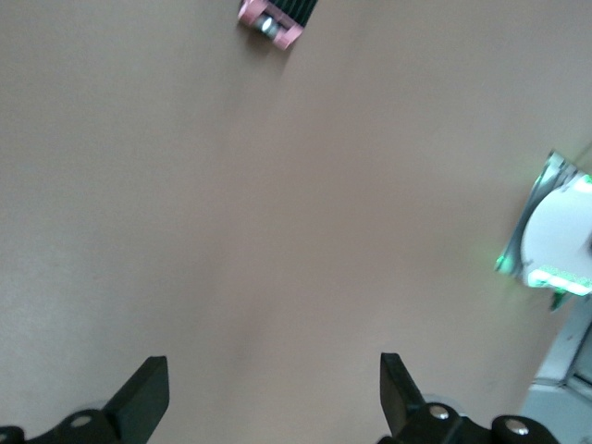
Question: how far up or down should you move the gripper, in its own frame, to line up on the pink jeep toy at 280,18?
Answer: 9.0 inches up

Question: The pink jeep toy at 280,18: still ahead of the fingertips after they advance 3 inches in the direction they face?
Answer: yes

